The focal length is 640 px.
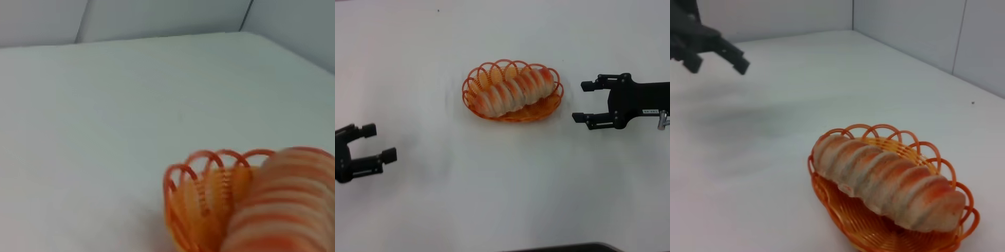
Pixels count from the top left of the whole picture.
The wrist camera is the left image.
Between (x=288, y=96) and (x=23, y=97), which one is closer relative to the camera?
(x=23, y=97)

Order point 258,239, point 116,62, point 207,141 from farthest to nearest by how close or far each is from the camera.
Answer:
point 116,62, point 207,141, point 258,239

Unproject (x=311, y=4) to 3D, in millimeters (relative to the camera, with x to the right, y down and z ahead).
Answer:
(208, -176, 923)

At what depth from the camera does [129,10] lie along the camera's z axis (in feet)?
2.369

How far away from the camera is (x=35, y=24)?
2.012 ft

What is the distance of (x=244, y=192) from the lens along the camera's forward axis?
42.5 cm

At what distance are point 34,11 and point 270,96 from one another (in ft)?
0.937

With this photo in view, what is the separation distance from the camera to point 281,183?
0.391 metres

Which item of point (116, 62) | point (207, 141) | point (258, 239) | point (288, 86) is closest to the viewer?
point (258, 239)

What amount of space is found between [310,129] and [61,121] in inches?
11.71

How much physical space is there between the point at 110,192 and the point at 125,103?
0.505 ft

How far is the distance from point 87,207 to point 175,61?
35.2 centimetres

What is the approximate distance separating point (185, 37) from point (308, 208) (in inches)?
19.47

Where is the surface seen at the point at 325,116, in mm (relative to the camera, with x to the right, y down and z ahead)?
(183, -10, 742)

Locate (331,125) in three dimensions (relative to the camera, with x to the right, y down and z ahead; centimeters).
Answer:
(18.4, -0.1, 72.1)

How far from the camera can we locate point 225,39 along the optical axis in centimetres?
89.2

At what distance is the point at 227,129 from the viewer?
0.605 m

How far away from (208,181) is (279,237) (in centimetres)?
7.6

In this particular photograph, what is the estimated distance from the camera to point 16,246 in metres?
0.358

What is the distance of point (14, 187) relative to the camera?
406mm

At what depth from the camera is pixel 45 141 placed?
18.47 inches

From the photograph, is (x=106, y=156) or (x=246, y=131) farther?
(x=246, y=131)

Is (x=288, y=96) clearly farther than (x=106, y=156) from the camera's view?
Yes
